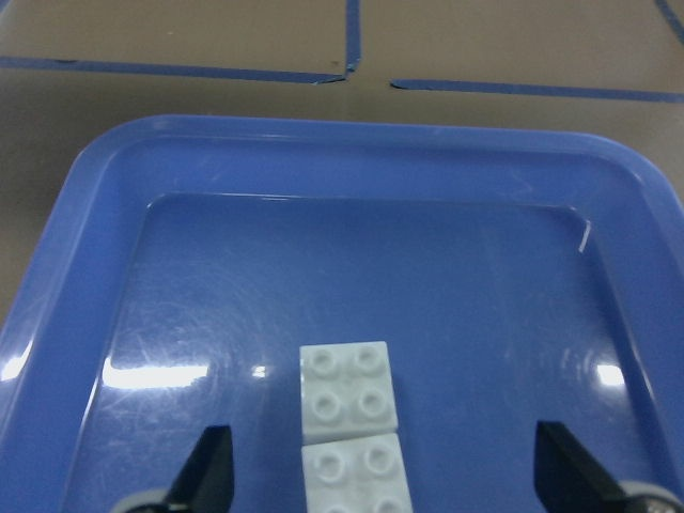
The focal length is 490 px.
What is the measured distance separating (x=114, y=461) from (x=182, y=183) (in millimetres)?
127

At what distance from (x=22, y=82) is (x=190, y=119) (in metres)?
0.139

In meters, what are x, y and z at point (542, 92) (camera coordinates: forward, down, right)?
(0.310, -0.101, 0.122)

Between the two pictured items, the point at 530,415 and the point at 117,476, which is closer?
the point at 117,476

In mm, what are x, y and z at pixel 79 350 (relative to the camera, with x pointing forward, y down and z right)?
(185, 36, -101)

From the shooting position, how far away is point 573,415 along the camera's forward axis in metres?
0.191

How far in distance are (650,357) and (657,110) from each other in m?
0.181

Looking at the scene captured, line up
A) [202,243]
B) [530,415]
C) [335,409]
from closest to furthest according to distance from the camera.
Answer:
[335,409]
[530,415]
[202,243]

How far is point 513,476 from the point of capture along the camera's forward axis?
0.581ft

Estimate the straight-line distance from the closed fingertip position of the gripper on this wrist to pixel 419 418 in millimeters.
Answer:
33

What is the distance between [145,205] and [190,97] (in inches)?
3.46

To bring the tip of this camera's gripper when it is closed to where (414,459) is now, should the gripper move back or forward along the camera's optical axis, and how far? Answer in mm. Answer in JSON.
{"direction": "forward", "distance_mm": 20}

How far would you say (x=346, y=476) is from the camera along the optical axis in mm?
156

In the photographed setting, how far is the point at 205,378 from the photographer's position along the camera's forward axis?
192 mm

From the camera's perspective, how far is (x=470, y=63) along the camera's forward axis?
324mm

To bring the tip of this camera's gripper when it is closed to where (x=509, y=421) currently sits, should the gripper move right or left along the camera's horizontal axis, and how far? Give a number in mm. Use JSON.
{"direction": "right", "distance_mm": 50}

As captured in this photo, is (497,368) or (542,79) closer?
(497,368)

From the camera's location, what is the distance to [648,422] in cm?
19.1

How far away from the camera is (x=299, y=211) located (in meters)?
0.242

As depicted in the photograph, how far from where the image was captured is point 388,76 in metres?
0.312

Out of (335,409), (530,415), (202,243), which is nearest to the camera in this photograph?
(335,409)

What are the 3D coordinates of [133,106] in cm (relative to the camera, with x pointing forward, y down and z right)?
(28.3, -8.4, -12.4)

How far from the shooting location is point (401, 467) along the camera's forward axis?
0.523ft

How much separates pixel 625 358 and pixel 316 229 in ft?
0.478

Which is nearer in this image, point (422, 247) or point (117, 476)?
point (117, 476)

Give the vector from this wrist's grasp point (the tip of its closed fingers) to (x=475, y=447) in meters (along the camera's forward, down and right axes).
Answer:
(0.023, 0.012, 0.036)

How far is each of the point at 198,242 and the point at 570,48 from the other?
28.5cm
